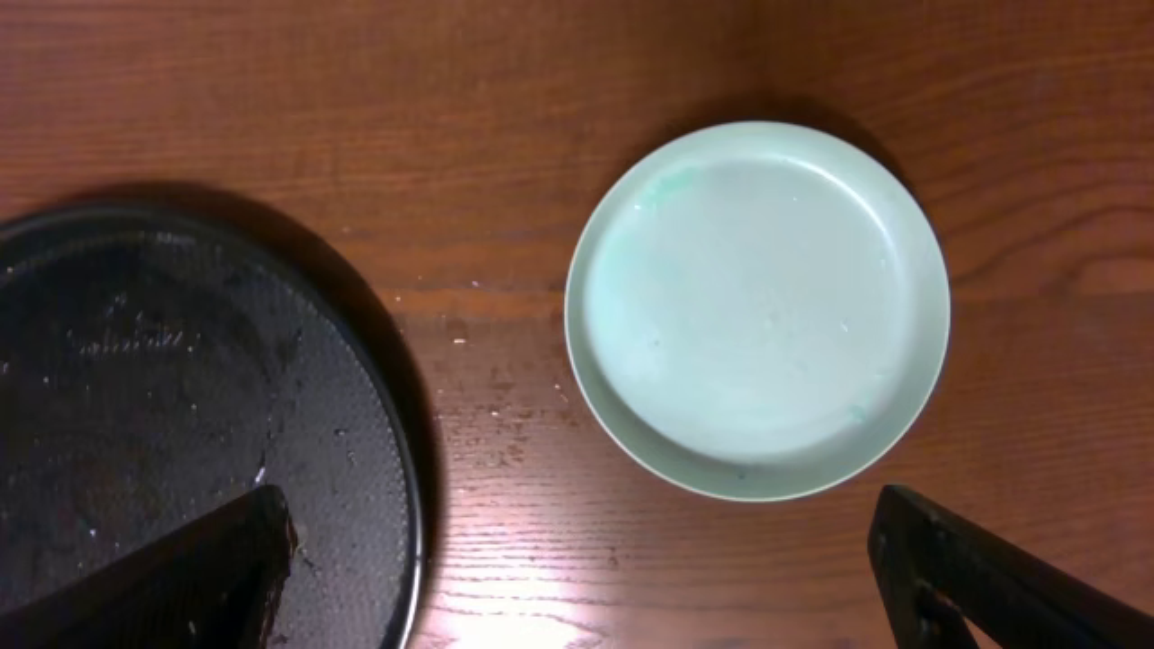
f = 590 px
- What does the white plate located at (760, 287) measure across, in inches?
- Around 7.7 inches, I'd say.
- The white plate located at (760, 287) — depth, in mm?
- I'd say 315 millimetres.
